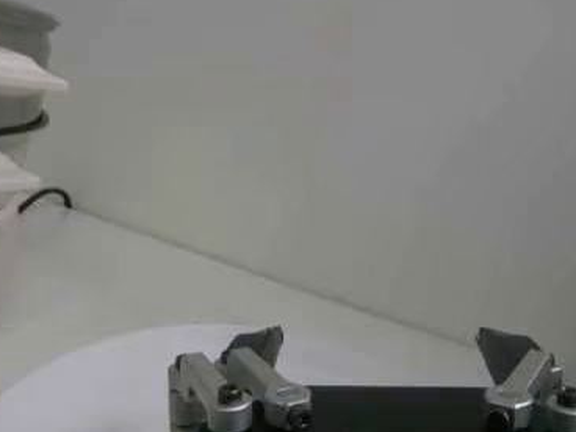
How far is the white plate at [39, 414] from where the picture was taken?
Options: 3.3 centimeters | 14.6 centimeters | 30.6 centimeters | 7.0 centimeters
30.6 centimeters
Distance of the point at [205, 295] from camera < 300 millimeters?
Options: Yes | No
No
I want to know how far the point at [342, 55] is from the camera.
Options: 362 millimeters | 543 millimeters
543 millimeters
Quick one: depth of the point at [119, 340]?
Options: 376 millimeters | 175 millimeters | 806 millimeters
376 millimeters
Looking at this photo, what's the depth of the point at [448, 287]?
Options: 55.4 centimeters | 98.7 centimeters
55.4 centimeters
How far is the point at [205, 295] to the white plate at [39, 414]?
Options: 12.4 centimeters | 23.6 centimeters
23.6 centimeters
